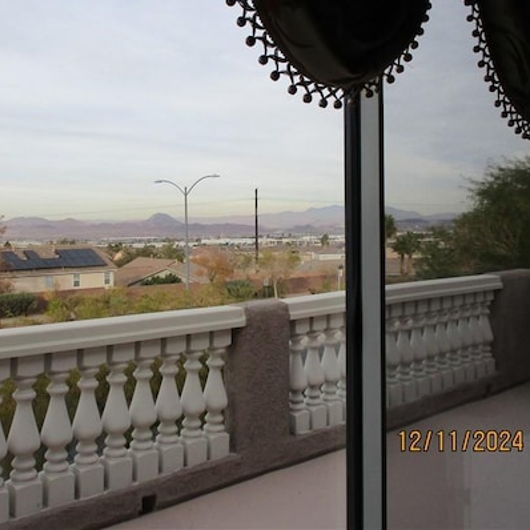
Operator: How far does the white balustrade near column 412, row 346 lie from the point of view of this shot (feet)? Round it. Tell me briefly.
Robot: About 15 feet from the camera.
